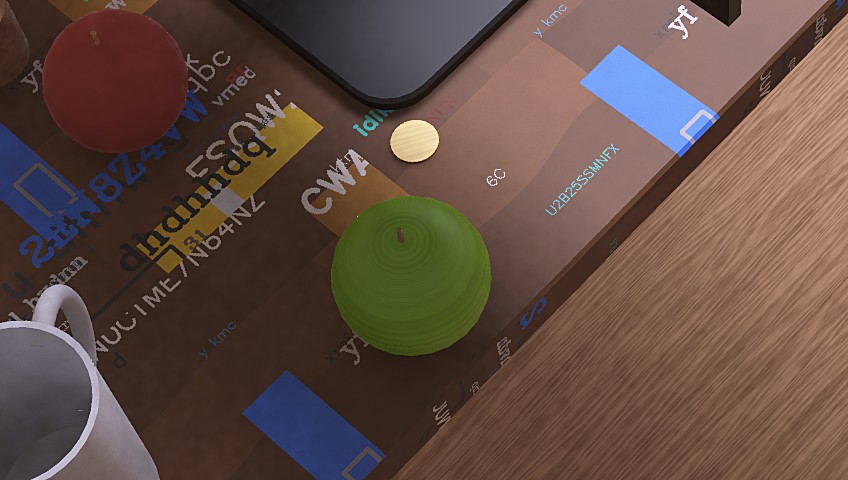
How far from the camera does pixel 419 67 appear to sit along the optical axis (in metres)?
1.021

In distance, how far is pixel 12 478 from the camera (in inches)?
37.28

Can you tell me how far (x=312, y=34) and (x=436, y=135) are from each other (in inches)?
3.42

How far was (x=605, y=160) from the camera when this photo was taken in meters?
0.995

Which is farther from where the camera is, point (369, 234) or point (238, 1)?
point (238, 1)

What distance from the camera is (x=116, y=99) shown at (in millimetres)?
978

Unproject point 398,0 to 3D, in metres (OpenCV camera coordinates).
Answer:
(-0.013, -0.122, 1.042)

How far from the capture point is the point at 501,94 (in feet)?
3.345

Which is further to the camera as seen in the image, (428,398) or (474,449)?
(474,449)

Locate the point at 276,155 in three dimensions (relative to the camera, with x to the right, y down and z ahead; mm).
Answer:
(-74, -42, 1018)

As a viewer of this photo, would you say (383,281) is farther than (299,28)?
No

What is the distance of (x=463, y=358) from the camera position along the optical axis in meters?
0.953

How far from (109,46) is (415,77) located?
0.499 feet

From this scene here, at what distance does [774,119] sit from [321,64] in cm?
111.6

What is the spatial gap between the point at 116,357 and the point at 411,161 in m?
0.172

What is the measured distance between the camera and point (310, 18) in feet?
3.422

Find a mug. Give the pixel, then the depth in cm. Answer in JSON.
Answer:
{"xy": [62, 402], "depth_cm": 93.2}

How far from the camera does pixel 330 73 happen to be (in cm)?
102.7
